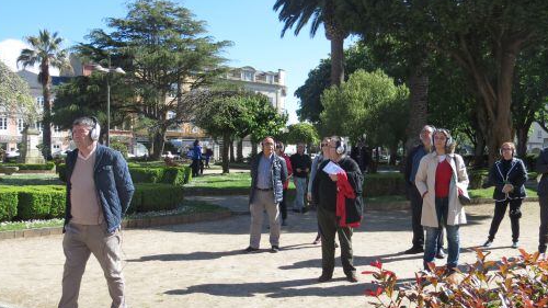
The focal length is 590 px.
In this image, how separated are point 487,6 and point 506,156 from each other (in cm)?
685

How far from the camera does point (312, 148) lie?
54.6m

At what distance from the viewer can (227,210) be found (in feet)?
46.5

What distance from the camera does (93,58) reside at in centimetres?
4206

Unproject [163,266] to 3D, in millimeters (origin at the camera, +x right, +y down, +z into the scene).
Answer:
(-1475, 1513, 7876)

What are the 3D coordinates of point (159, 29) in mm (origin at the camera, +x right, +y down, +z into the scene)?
(-8369, -9116, 43477)

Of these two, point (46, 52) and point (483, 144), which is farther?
point (46, 52)

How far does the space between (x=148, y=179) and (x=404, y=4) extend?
32.2 feet

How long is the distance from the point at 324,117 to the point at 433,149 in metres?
27.3

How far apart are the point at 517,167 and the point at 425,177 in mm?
2636

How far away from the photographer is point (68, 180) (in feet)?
16.6

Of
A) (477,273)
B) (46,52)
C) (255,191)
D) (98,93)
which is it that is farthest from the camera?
(46,52)

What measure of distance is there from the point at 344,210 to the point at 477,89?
47.3 feet

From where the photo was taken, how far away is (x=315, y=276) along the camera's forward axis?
7.24 meters

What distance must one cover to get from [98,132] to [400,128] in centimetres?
3206

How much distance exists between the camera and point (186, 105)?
41704mm

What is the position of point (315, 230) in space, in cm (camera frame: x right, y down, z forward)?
(81, 151, 1164)

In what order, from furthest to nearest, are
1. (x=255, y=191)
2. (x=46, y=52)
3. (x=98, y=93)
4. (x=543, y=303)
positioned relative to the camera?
1. (x=46, y=52)
2. (x=98, y=93)
3. (x=255, y=191)
4. (x=543, y=303)

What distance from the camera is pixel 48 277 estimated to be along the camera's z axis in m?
7.14

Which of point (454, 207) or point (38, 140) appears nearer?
point (454, 207)

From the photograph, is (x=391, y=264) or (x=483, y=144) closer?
(x=391, y=264)

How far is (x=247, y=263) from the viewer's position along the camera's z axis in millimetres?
8141

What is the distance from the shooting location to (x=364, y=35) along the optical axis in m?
17.7
